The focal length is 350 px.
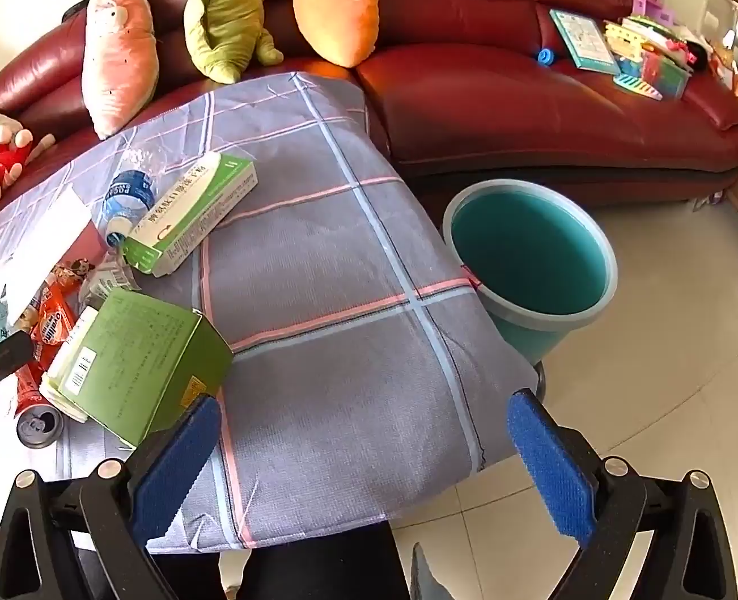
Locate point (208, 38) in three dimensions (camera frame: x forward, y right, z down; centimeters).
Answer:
(62.8, -40.2, -65.9)

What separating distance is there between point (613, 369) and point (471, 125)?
2.241ft

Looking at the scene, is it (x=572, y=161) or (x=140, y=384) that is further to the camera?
(x=572, y=161)

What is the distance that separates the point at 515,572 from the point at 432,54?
4.217 feet

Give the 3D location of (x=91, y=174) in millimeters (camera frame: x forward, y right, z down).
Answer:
(453, -501, -227)

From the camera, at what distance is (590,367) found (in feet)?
2.413

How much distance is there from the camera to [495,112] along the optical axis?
2.025 feet

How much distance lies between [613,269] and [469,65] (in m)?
0.700

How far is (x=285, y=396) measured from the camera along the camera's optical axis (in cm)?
23.6

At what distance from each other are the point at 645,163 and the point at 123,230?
1.154 m

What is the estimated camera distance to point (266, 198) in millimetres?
355

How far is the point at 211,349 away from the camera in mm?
220

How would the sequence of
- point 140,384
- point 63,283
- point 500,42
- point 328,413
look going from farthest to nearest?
point 500,42, point 63,283, point 328,413, point 140,384

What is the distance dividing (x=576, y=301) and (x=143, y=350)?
0.499 metres

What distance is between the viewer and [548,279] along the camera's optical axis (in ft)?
1.693

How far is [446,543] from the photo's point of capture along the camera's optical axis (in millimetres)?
555

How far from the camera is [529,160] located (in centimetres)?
66.8

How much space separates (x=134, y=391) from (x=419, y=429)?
18.5cm

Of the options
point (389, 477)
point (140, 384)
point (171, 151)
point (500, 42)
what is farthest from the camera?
point (500, 42)

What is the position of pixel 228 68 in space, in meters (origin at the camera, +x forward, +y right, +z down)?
(0.682, -0.350, -0.577)

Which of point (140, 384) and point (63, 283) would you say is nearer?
point (140, 384)

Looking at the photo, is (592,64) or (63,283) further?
(592,64)

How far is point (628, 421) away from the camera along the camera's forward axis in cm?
64.4
